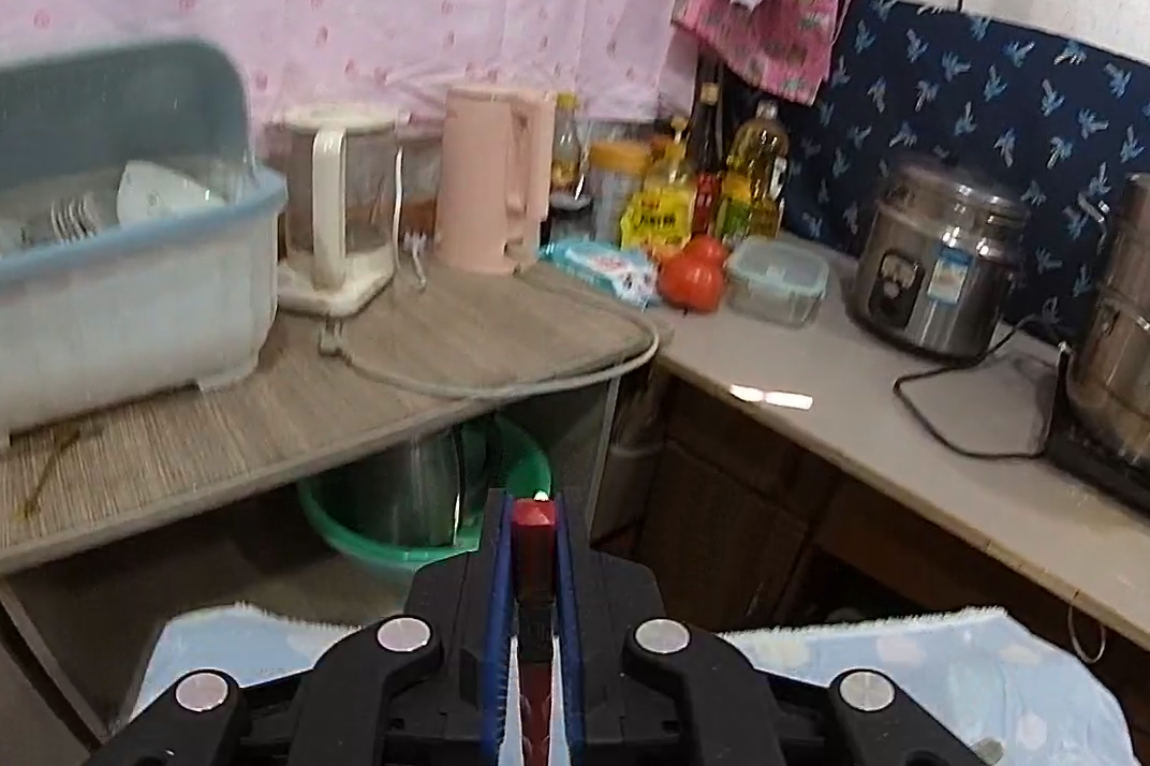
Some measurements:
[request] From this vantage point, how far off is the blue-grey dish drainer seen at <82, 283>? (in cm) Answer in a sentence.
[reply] The z-distance from the camera to the blue-grey dish drainer seen at <82, 283> is 42.8 centimeters.
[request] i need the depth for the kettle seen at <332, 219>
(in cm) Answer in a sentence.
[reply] Relative to the camera, the kettle seen at <332, 219> sits at a depth of 68.4 centimeters.
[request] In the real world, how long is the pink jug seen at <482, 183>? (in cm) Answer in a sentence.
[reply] Physically, the pink jug seen at <482, 183> is about 24.9 centimeters in length.
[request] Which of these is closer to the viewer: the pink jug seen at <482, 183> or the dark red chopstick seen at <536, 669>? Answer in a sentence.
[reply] Looking at the pink jug seen at <482, 183> and the dark red chopstick seen at <536, 669>, the camera sits closer to the dark red chopstick.
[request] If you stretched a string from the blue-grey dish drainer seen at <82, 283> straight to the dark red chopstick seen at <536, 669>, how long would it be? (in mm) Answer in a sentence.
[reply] Measured in 3D, the distance from the blue-grey dish drainer seen at <82, 283> to the dark red chopstick seen at <536, 669> is 485 millimeters.
